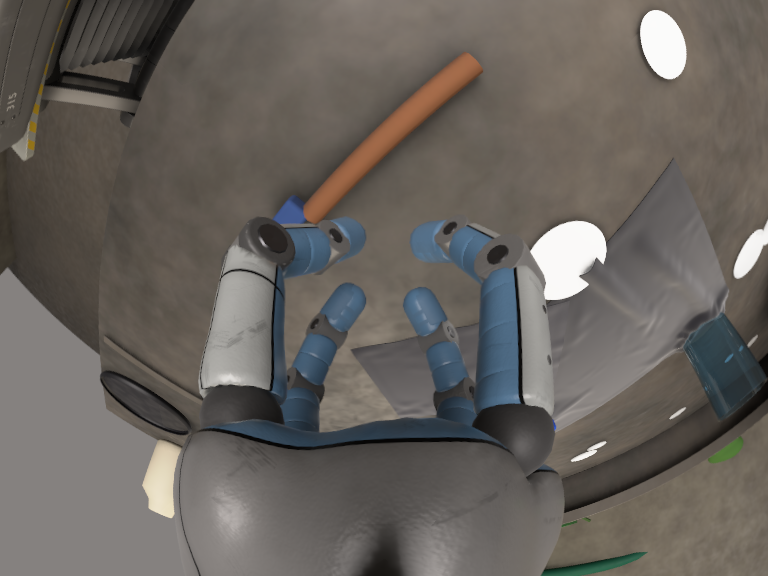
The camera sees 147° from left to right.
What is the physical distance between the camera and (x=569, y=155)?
20.7cm

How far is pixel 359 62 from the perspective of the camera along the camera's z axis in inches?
6.86

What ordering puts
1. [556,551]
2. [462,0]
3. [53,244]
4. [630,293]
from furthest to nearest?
[556,551] → [53,244] → [630,293] → [462,0]

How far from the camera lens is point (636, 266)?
0.273 meters

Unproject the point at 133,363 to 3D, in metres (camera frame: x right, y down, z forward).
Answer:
(-0.539, 0.162, 0.473)

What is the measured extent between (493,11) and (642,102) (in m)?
0.158

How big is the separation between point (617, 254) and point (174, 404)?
90.4 centimetres

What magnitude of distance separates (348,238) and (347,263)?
19.4 centimetres

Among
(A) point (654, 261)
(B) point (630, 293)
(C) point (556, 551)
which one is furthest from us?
(C) point (556, 551)

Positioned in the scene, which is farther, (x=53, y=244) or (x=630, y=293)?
(x=53, y=244)

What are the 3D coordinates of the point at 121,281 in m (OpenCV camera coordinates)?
(-0.384, -0.010, 0.321)

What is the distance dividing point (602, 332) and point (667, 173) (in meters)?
0.239

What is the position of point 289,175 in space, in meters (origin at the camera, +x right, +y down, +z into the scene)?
(-0.080, -0.095, 0.234)

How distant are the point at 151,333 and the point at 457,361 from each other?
1.653 ft

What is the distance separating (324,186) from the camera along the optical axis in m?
0.226

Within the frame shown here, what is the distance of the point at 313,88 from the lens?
0.187 metres

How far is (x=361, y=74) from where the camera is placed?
18.0 centimetres

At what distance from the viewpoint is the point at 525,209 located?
24.5cm

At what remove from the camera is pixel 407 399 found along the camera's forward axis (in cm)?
45.9

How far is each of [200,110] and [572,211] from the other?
348 millimetres

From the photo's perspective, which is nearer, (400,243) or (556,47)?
(556,47)

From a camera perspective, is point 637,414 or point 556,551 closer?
point 637,414

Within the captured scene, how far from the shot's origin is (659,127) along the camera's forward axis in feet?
0.556
